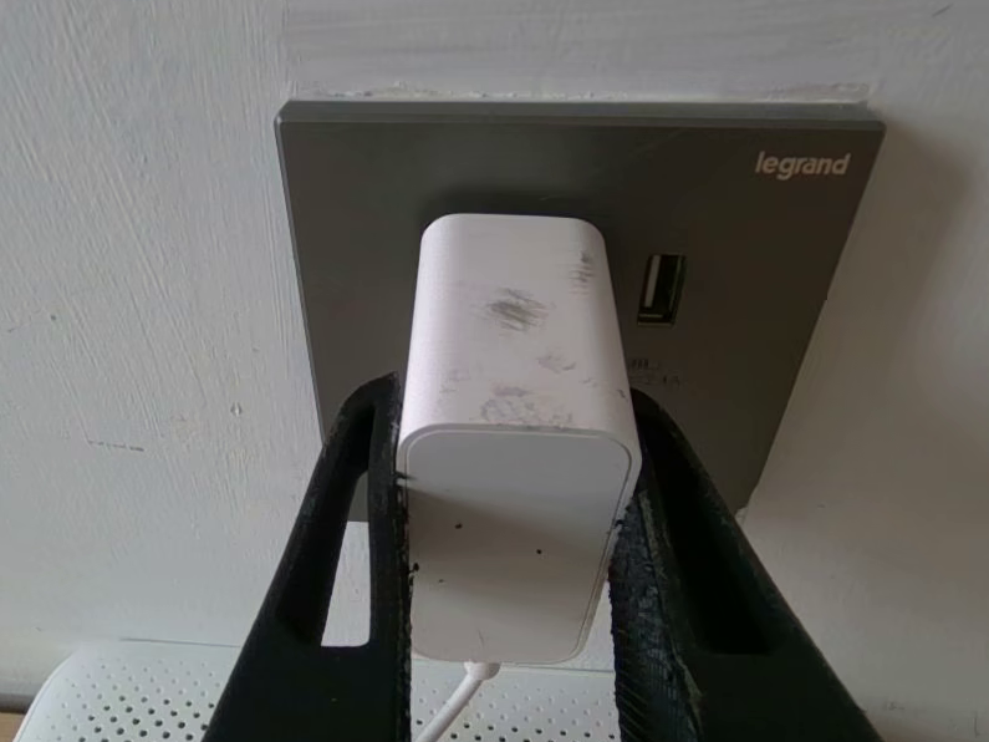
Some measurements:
### If this image were displayed normally, would the dark grey wall socket show up on the right or left half?
right

### Which way do you tap the white adapter, right or left in this view, to close the gap between it and the dark grey wall socket?
right

### After turning the picture upside down, would the white adapter end up nearer the top edge than the dark grey wall socket?
yes

### Once the picture is rotated 180 degrees, which would have the smaller top-origin y pixel value, the dark grey wall socket or the white adapter?
the white adapter

